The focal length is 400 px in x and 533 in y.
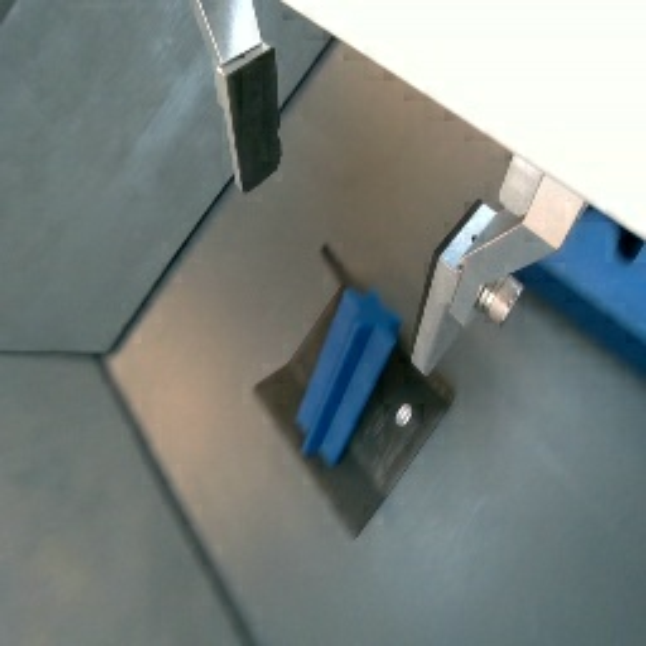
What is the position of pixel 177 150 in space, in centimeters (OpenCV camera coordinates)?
(-13.5, -12.7, 38.5)

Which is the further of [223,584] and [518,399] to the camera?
[223,584]

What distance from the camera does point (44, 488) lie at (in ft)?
1.11

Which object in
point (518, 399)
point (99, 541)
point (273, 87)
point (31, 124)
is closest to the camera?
point (273, 87)

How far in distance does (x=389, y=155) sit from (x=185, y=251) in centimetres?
22.0

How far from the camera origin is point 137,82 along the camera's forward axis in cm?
36.3

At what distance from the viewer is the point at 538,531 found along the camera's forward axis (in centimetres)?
28.4

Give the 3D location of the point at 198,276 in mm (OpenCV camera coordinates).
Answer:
(-121, -36, 404)

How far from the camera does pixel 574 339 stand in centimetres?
29.7

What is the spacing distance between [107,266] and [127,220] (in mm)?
41

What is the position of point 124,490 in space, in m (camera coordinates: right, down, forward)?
(-0.175, 0.116, 0.359)

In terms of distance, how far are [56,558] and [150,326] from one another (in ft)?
0.57

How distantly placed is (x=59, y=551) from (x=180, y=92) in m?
0.32

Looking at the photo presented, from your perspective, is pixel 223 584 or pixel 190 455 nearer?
pixel 223 584

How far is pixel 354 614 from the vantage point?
0.31 meters

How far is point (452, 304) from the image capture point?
111mm

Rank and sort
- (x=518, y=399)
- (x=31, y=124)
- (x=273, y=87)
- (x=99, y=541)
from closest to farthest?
(x=273, y=87)
(x=518, y=399)
(x=99, y=541)
(x=31, y=124)

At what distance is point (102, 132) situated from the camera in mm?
366

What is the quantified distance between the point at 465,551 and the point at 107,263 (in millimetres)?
381

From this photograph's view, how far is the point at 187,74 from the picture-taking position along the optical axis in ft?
1.22

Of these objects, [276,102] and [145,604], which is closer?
[276,102]

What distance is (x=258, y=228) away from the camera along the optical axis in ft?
1.29

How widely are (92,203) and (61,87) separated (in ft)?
0.26
